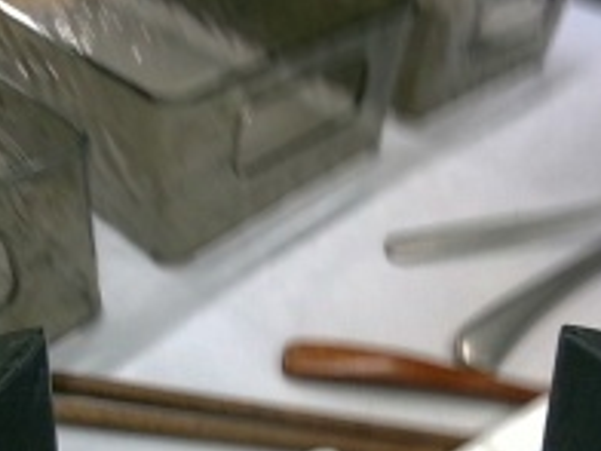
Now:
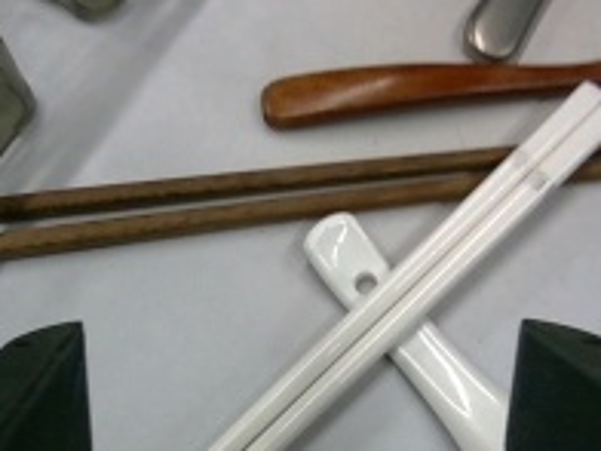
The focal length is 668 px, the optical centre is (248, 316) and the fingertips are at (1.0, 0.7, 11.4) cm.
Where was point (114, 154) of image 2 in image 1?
[152, 365]
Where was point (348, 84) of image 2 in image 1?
[354, 357]
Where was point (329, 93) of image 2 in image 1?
[338, 360]
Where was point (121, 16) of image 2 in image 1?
[185, 267]
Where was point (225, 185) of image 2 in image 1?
[237, 409]
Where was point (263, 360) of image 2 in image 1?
out of view
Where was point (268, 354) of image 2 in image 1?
out of view
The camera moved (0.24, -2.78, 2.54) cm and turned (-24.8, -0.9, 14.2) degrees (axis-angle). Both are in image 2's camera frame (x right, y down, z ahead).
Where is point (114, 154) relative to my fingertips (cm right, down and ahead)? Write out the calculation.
Same point in image 1: (152, 365)
Lens distortion: small
Corrected for the turn = (152, 365) rotated by (24.8, 0.9, -14.2) degrees = (136, 91)
Disparity in y = 91 − 154 = -63 px
Pixels from centre = 91 − 316 = -225 px
Depth = (focal length × move down − pixels from centre × move ahead) ÷ disparity = (668 × (-2.78) − (-225) × 2.54) ÷ (-63) = (-1857.04 − (-571.5)) ÷ (-63) = -1285.54 ÷ (-63) = 20.4 cm
Right of the camera = (x − centre x) × depth ÷ focal length = (114 − 248) × 20.4 ÷ 668 = -4.1 cm
Down from the camera = (y − centre y) × depth ÷ focal length = (154 − 316) × 20.4 ÷ 668 = -4.9 cm
Offset = (right, down, depth) − fingertips = (-4.1, -4.9, 20.4) − (1.0, 0.7, 11.4) = (-5.1, -5.6, 9.0) cm
Between the fingers? no
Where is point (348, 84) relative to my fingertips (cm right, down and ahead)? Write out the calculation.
Same point in image 1: (354, 357)
Lens distortion: small
Corrected for the turn = (354, 357) rotated by (24.8, 0.9, -14.2) degrees = (343, 26)
Disparity in y = 26 − 84 = -58 px
Pixels from centre = 26 − 316 = -290 px
Depth = (focal length × move down − pixels from centre × move ahead) ÷ disparity = (668 × (-2.78) − (-290) × 2.54) ÷ (-58) = (-1857.04 − (-736.6)) ÷ (-58) = -1120.44 ÷ (-58) = 19.3 cm
Right of the camera = (x − centre x) × depth ÷ focal length = (348 − 248) × 19.3 ÷ 668 = 2.9 cm
Down from the camera = (y − centre y) × depth ÷ focal length = (84 − 316) × 19.3 ÷ 668 = -6.7 cm
Offset = (right, down, depth) − fingertips = (2.9, -6.7, 19.3) − (1.0, 0.7, 11.4) = (1.9, -7.4, 7.9) cm
Between the fingers? no
